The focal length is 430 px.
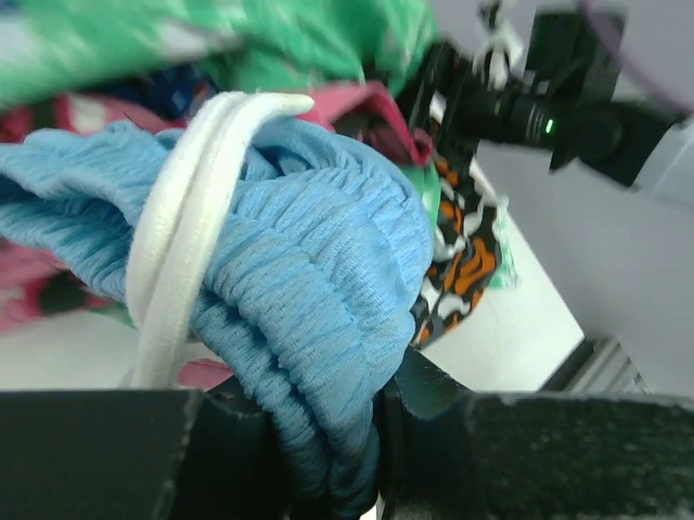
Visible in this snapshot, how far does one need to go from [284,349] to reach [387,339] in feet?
0.068

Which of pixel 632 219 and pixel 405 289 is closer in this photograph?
pixel 405 289

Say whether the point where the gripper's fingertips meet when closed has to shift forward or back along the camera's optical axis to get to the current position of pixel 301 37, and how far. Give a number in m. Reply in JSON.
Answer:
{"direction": "forward", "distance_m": 0.182}

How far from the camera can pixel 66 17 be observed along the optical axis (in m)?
0.286

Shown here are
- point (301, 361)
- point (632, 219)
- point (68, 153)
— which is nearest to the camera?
point (301, 361)

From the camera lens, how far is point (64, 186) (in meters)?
0.089

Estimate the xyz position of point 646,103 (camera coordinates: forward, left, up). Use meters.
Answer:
(0.320, -0.226, 0.124)

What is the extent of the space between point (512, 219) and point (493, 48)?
1.126 feet

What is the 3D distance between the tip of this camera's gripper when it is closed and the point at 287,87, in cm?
26.7

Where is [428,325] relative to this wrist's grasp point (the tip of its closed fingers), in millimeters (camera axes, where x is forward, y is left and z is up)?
(290, -83, -43)

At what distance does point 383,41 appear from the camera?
0.394 metres

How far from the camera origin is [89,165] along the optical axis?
90 millimetres

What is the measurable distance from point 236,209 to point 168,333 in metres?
0.026

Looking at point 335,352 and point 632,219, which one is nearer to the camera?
point 335,352

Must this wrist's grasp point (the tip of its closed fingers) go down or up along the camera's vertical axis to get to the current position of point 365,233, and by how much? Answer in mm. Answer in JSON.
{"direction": "up", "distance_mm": 24}

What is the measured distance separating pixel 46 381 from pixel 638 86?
2.300ft

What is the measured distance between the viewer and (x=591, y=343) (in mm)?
684

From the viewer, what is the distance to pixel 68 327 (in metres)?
0.372

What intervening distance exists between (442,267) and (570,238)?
1.125 feet

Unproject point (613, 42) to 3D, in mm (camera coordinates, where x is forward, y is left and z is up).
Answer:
(353, -221, 188)

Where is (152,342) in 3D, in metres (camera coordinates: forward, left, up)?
(0.078, 0.036, -0.014)

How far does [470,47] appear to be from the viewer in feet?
2.127

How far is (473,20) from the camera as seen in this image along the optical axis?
0.627m

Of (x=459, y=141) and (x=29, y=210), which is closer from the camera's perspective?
(x=29, y=210)

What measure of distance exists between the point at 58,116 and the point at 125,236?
0.295 m

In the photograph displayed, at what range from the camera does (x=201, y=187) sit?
0.257 feet

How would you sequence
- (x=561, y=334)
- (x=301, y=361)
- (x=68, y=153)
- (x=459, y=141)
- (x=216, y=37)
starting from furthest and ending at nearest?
(x=561, y=334)
(x=459, y=141)
(x=216, y=37)
(x=68, y=153)
(x=301, y=361)
